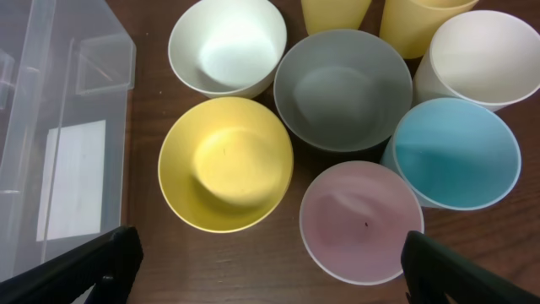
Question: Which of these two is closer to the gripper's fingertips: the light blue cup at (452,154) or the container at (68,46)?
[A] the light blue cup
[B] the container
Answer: [A] the light blue cup

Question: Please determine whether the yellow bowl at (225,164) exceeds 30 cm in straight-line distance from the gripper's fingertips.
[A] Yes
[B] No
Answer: [B] No

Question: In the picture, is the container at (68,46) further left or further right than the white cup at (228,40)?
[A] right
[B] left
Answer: [B] left

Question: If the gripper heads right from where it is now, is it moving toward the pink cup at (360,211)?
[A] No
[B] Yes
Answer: [B] Yes

